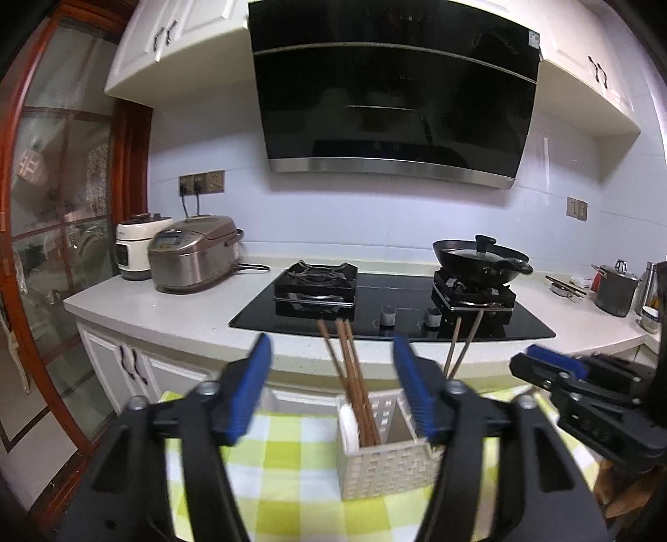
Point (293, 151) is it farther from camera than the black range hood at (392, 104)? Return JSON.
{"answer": true}
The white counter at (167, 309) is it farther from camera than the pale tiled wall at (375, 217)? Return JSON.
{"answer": false}
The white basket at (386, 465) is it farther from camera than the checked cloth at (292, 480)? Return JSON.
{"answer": false}
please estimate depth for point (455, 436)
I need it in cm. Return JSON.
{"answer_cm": 6.1}
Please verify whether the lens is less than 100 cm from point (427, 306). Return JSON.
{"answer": true}
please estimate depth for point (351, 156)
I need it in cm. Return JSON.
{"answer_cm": 78.8}
